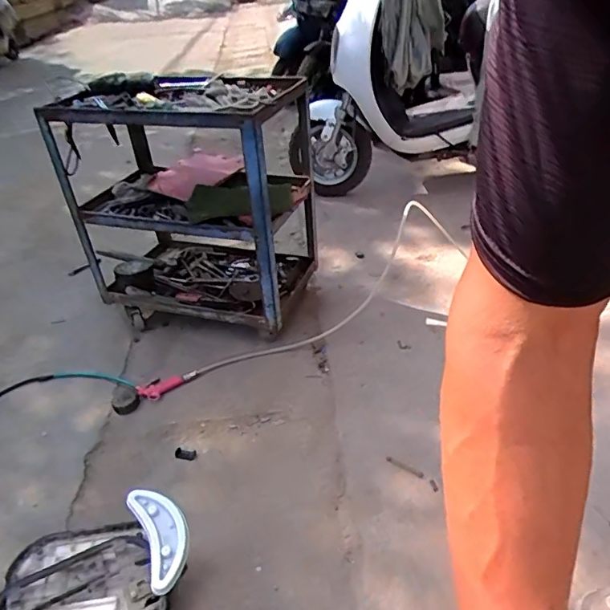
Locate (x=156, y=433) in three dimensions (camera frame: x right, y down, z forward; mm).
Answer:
(-376, 327, 1279)

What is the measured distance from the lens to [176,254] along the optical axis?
1.704m

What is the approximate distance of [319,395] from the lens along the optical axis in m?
1.338

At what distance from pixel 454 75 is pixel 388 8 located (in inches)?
32.54

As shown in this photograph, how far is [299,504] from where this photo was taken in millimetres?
1101

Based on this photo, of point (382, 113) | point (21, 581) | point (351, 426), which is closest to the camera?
point (21, 581)

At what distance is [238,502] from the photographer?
43.86 inches

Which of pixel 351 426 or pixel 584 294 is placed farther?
pixel 351 426

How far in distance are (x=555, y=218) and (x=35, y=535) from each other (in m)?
1.208

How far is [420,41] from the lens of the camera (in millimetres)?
1861

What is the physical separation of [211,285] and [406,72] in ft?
3.578

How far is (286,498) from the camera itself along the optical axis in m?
1.118

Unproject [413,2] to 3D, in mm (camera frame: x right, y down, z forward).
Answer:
(383, -1067, 1774)

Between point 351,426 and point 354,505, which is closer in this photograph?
point 354,505

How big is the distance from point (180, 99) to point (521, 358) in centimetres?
116.1

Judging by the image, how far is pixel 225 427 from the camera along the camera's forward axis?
1.272m

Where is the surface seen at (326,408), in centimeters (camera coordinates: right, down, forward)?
(5.5, 26.7, 130.4)

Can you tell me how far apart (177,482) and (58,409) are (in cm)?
40.6

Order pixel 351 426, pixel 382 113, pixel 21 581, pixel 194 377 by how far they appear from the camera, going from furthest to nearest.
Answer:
pixel 382 113 → pixel 194 377 → pixel 351 426 → pixel 21 581

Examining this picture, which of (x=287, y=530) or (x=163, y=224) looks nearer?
(x=287, y=530)

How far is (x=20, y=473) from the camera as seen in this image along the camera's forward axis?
1.173 metres

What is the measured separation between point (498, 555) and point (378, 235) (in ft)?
5.685

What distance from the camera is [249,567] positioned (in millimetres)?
998
